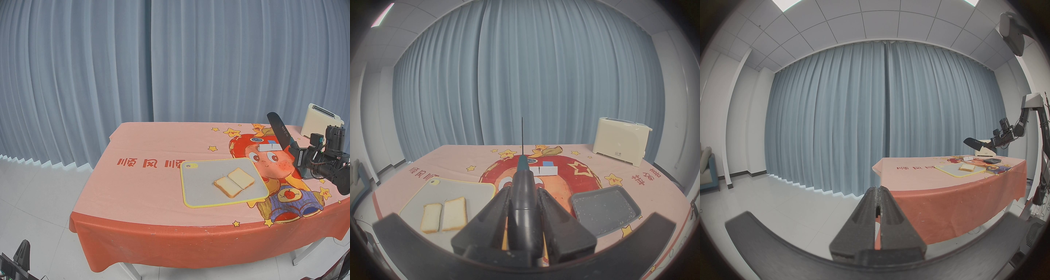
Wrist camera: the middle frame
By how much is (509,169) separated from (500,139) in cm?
76.5

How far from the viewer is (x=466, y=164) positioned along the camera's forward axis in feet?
1.122

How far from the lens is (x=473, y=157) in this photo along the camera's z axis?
398mm

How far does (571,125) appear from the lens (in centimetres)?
95.4

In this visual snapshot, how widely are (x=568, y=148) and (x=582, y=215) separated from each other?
0.351 m

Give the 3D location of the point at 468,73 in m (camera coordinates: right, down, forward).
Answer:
(-0.624, -0.742, 0.815)

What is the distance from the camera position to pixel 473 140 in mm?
1081

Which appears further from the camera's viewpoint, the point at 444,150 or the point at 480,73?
the point at 480,73

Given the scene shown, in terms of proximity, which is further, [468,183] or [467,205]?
[468,183]

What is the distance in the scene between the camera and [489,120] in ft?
3.249

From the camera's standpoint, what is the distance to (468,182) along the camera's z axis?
242mm

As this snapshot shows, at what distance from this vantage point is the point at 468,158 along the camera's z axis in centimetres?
38.7

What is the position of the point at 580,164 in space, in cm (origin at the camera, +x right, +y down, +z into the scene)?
(20.7, 8.9, 31.5)

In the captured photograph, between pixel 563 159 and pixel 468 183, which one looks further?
pixel 563 159

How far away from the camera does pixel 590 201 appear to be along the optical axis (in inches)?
6.25

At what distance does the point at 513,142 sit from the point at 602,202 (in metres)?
0.993

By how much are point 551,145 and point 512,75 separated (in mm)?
831

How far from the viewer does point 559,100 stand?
86.2 cm

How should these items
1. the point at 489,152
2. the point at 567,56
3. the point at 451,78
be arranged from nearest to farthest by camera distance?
the point at 489,152 < the point at 567,56 < the point at 451,78

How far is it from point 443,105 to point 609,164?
1698mm

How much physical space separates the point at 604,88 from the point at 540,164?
1.147 metres

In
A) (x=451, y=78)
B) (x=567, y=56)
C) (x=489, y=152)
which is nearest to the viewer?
(x=489, y=152)

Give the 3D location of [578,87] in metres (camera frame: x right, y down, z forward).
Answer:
(0.531, -0.523, 0.795)
